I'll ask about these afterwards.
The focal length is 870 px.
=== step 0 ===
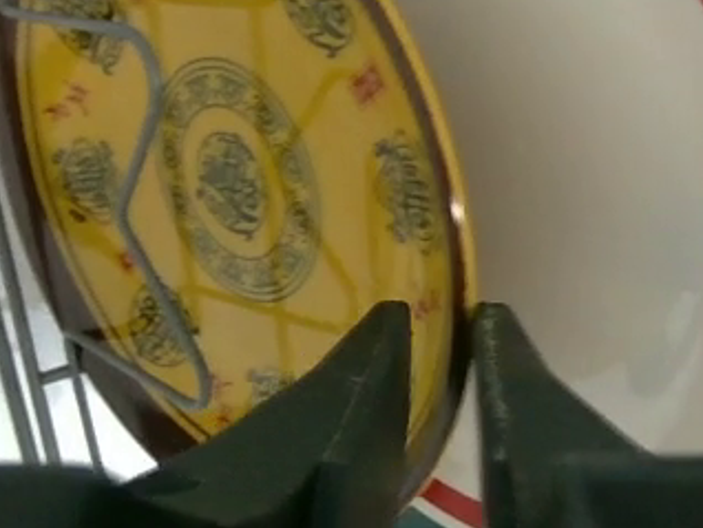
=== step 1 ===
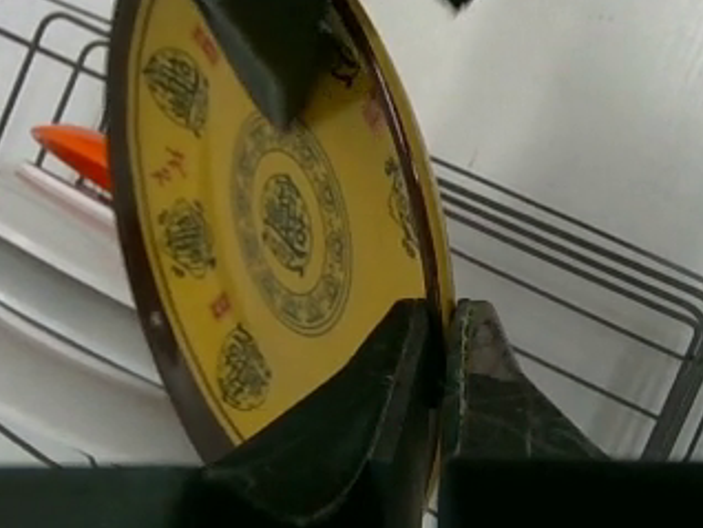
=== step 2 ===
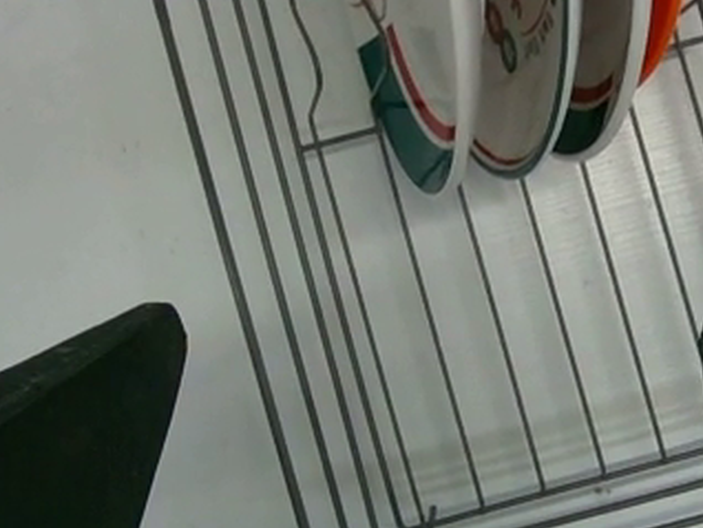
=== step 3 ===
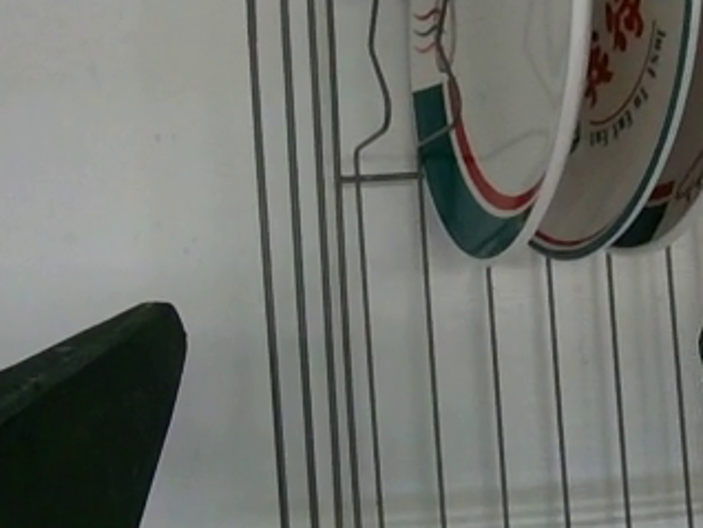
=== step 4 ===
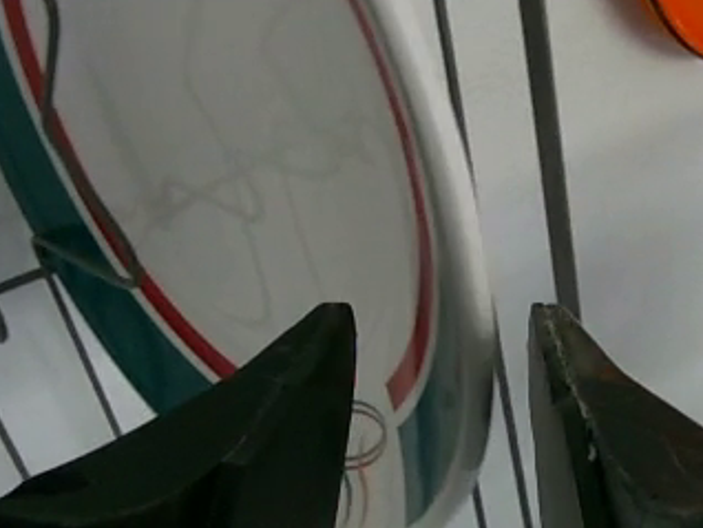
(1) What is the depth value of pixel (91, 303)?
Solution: 27.9 cm
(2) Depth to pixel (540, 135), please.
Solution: 36.3 cm
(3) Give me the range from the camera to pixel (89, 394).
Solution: 31.4 cm
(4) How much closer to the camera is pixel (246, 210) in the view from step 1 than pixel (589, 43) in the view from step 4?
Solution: 13.5 cm
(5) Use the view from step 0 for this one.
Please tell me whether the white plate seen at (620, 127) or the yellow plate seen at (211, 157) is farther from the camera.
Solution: The yellow plate
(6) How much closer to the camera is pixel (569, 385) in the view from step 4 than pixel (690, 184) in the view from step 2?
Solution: 31.1 cm
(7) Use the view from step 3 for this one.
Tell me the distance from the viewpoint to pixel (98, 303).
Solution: 45.2 cm
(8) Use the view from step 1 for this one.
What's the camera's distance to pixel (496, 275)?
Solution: 43.2 cm
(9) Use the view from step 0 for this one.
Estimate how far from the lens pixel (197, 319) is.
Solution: 20.4 cm
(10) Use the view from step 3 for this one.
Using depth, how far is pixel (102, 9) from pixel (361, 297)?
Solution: 19.7 cm
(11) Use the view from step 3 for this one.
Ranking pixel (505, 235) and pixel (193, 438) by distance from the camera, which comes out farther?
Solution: Pixel (193, 438)
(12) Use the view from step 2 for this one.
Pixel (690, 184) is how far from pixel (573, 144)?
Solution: 13.0 cm
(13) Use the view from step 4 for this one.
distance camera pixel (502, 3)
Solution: 33.1 cm
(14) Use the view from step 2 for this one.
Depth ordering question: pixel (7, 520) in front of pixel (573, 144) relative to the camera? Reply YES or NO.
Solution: YES
